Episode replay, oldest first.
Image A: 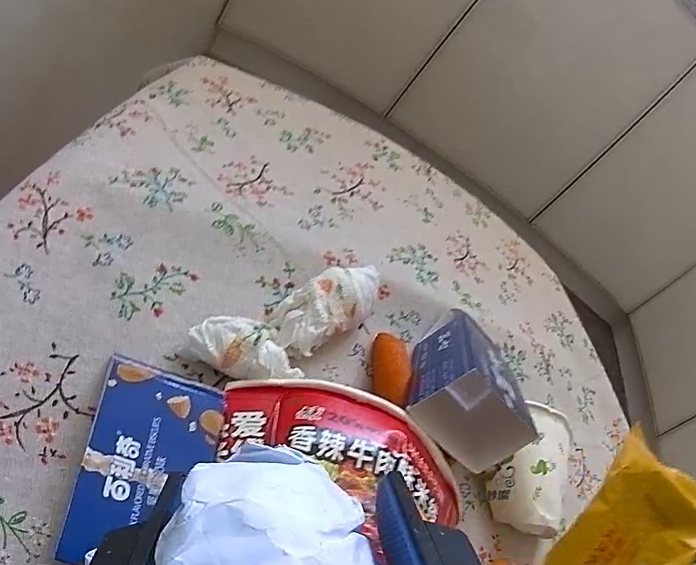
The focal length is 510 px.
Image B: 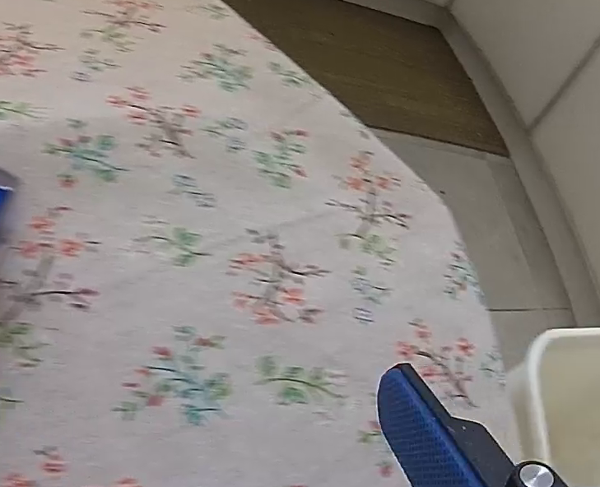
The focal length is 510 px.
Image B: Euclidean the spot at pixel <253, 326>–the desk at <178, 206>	8 centimeters
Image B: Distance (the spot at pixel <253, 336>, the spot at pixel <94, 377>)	8 centimeters
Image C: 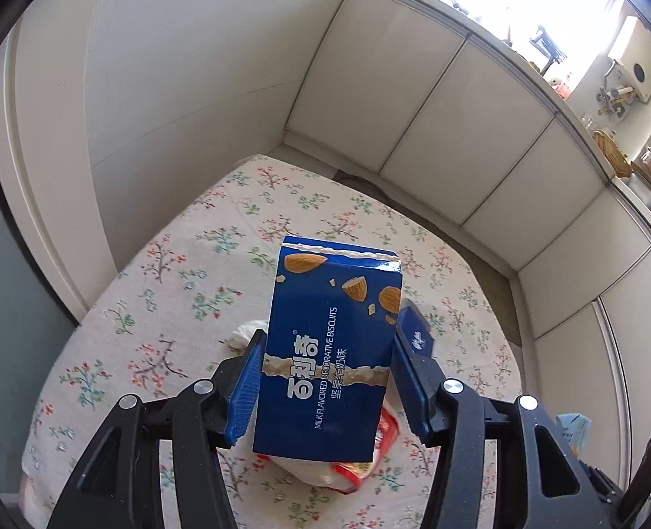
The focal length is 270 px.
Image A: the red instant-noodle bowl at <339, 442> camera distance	21 centimeters
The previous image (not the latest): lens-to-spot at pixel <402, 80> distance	91 centimeters
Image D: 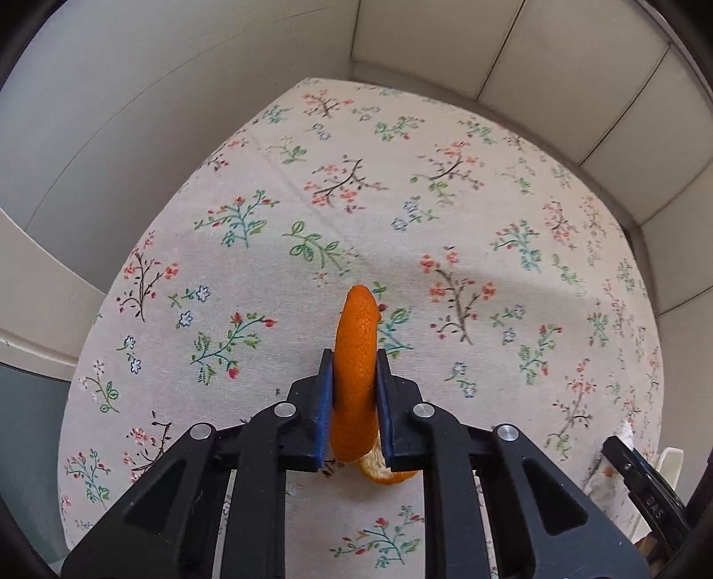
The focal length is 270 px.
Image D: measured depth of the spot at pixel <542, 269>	17 centimeters
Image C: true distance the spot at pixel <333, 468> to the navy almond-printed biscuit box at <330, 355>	12 centimeters
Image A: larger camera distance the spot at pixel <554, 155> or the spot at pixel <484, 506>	the spot at pixel <554, 155>
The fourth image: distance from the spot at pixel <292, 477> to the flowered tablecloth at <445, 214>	19 centimeters
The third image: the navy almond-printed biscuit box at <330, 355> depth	10 centimeters
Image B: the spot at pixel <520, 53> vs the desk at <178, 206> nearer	the desk at <178, 206>
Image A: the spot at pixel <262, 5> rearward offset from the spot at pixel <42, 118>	41 centimeters
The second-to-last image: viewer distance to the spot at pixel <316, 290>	11 centimeters
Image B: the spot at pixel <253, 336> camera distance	24 centimeters
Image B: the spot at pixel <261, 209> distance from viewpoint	28 centimeters
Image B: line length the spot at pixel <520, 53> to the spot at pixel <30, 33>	83 centimeters
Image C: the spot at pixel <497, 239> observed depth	96 centimeters
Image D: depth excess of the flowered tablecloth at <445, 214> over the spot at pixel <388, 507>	6 centimeters
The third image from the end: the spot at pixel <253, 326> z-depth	24 centimeters
